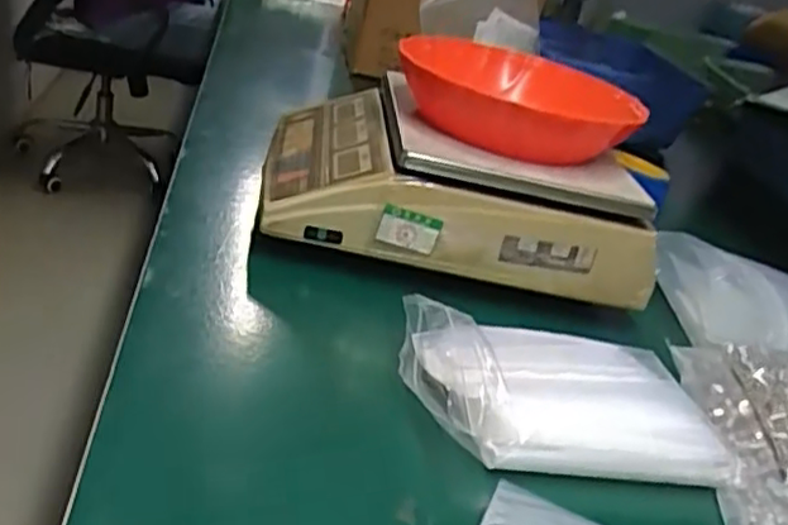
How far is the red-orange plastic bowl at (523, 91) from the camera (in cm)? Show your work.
Edges: (398, 57), (647, 120)
Actual size ≈ 21.4 cm
Size in pixels = √((647 − 398)² + (120 − 57)²) = 257 px
Focal length ≈ 780 px
Distance from the camera = focal length × actual size / size in pixels = 780 × 21.4 / 257 = 64.9 cm
